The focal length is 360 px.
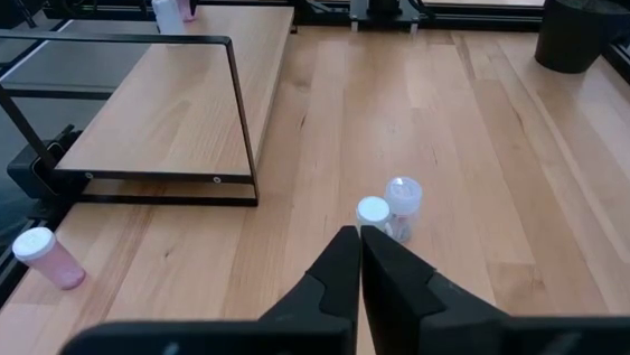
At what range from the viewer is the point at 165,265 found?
1.119 feet

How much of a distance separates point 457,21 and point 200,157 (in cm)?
54.2

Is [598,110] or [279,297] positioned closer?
[279,297]

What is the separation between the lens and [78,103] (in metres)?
2.093

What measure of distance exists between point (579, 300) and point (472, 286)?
0.091 metres

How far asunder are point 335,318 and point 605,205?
1.449 feet

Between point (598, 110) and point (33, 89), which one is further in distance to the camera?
point (33, 89)

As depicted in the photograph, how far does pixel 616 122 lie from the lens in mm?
466

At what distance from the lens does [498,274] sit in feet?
1.055

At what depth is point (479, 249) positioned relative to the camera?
1.118 feet

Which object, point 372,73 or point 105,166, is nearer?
point 105,166

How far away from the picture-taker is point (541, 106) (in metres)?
0.495

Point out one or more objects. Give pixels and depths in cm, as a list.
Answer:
- pink bottle (40, 255): 28.8 cm

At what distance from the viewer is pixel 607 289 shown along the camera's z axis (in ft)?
1.009

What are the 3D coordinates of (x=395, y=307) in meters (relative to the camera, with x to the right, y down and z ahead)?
(0.017, 0.027, 0.074)

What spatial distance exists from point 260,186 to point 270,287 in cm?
12.4

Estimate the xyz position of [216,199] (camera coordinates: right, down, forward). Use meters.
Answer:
(-0.105, 0.024, 0.394)

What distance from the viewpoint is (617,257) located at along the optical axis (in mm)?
329
